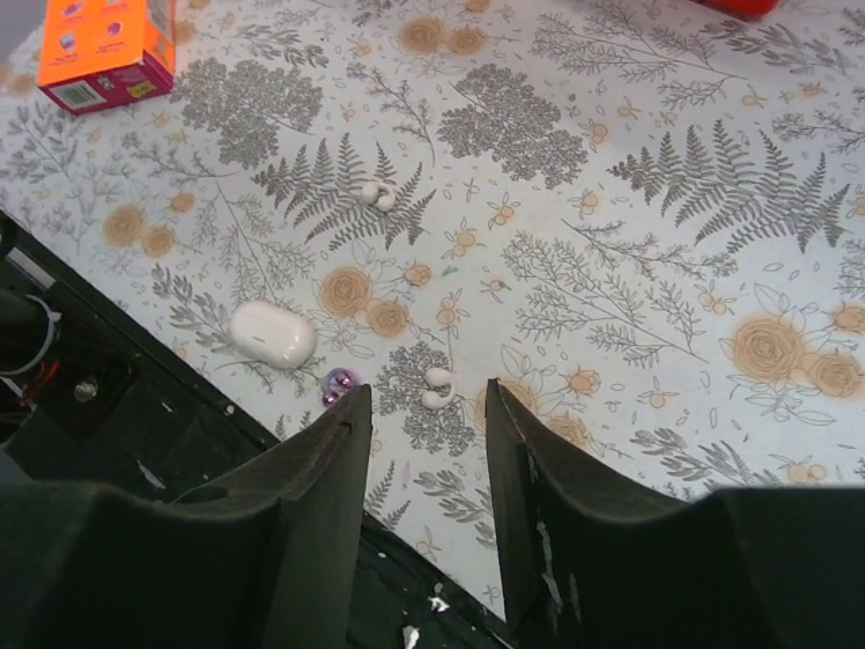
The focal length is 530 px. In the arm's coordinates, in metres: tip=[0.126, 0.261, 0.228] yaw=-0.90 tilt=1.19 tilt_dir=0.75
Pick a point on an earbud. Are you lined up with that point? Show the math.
Earbud: pixel (437, 377)
Spot straight below the gripper: (495, 458)
Error right in the image: about -0.036 m
Error up in the image: about 0.051 m
Image right, in the arm's axes = (cos(yaw), sin(yaw)) = (cos(-0.90), sin(-0.90)) = (0.622, -0.783)
Image up, in the arm's axes = (-sin(yaw), cos(yaw)) = (0.783, 0.622)
Move = error right * image right + error up * image up = -0.036 * (0.622, -0.783) + 0.051 * (0.783, 0.622) = (0.018, 0.060) m
Goal = tip + move = (0.126, 0.261) + (0.018, 0.060) = (0.144, 0.321) m
Distance to move = sqrt(0.018^2 + 0.060^2) = 0.063 m
Lined up (within 0.02 m)? 0.063 >= 0.02, so no
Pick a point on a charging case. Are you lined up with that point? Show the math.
Charging case: pixel (272, 334)
Spot straight below the gripper: (495, 458)
Error right in the image: about -0.151 m
Error up in the image: about 0.084 m
Image right, in the arm's axes = (cos(yaw), sin(yaw)) = (cos(-0.90), sin(-0.90)) = (0.622, -0.783)
Image up, in the arm's axes = (-sin(yaw), cos(yaw)) = (0.783, 0.622)
Move = error right * image right + error up * image up = -0.151 * (0.622, -0.783) + 0.084 * (0.783, 0.622) = (-0.028, 0.170) m
Goal = tip + move = (0.126, 0.261) + (-0.028, 0.170) = (0.098, 0.431) m
Distance to move = sqrt((-0.028)^2 + 0.170^2) = 0.172 m
Lined up (within 0.02 m)? 0.172 >= 0.02, so no
